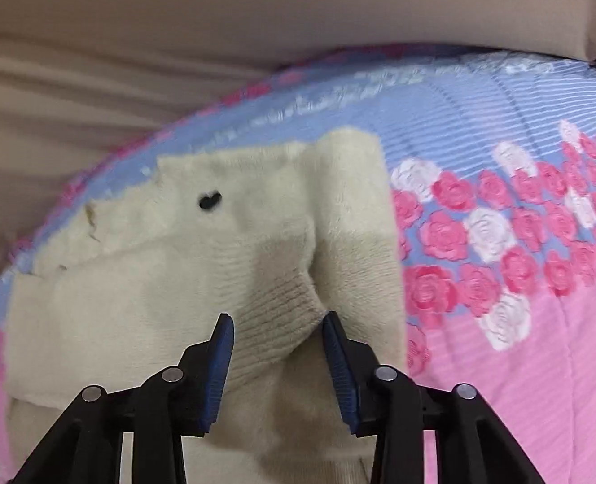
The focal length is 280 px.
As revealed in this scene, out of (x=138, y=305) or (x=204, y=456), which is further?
(x=138, y=305)

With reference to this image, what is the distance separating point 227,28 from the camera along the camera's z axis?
0.208m

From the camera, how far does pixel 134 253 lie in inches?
8.85

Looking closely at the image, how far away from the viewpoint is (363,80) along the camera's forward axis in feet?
0.979

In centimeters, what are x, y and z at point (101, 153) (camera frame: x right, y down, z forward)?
(-33.2, -15.7, 36.9)

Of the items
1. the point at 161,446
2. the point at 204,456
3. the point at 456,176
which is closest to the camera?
the point at 161,446

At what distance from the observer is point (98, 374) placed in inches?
6.76

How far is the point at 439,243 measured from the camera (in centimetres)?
17.6

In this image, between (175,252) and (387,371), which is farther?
(175,252)

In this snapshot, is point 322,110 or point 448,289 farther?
point 322,110

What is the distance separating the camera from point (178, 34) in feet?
0.669

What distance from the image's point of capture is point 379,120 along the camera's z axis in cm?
24.8

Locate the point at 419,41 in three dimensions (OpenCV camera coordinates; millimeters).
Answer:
(135, -218, 219)

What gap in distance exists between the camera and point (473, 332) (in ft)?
0.481

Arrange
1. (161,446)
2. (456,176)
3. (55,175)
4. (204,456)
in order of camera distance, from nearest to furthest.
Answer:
(161,446)
(204,456)
(456,176)
(55,175)

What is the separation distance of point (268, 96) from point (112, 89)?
21.5cm

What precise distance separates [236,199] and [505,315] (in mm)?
223

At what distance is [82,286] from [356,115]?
337 mm

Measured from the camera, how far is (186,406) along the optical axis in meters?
0.064

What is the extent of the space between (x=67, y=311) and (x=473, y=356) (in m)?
0.355

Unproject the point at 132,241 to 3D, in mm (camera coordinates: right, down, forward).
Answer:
(-162, -2, 237)

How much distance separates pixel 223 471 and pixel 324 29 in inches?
15.20

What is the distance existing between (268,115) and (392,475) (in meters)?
0.354
